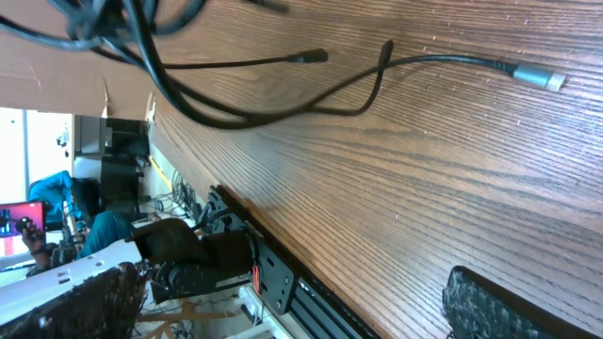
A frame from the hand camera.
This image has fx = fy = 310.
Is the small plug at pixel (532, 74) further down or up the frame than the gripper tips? up
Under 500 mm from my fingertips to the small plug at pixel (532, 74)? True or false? true
